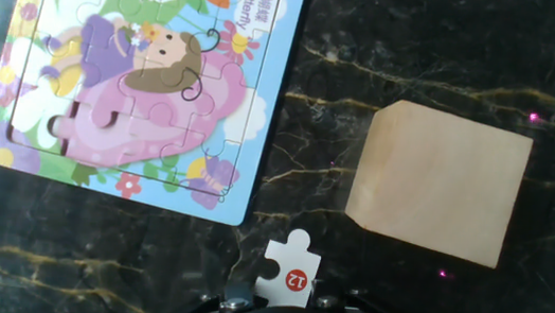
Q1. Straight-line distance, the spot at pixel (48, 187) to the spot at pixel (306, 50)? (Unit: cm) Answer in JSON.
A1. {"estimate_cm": 16.0}

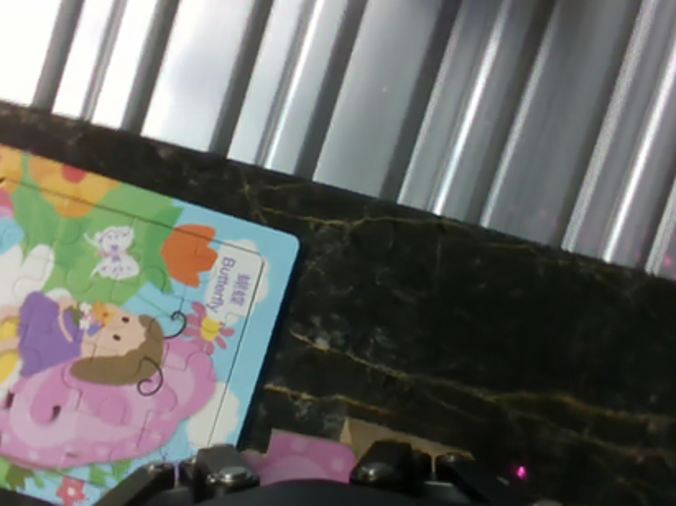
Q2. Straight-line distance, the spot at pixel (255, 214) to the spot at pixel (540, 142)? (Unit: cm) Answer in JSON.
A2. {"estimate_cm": 13.4}

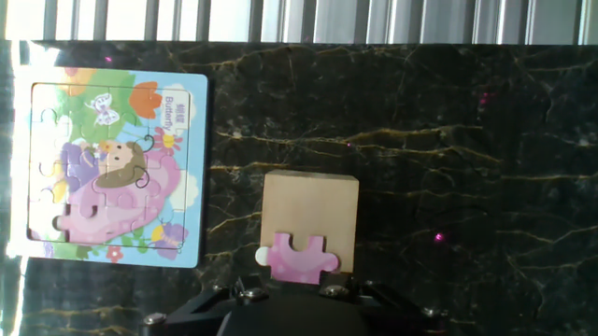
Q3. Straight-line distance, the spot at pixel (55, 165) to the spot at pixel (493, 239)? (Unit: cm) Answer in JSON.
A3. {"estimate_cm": 33.9}

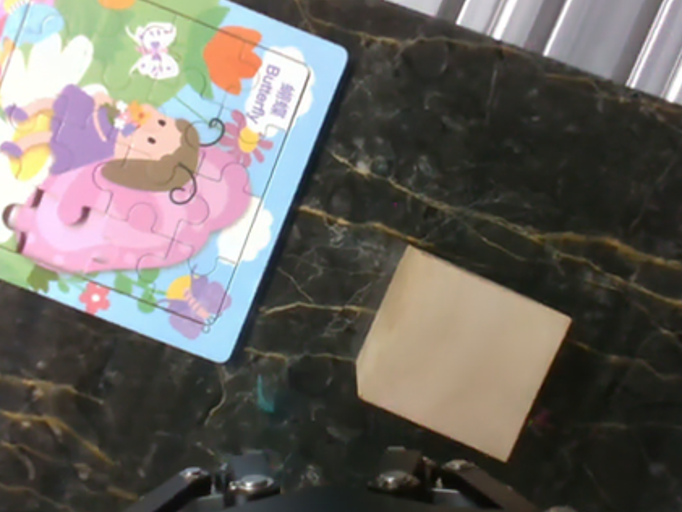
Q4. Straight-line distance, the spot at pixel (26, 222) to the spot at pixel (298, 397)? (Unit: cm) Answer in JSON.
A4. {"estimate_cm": 14.3}

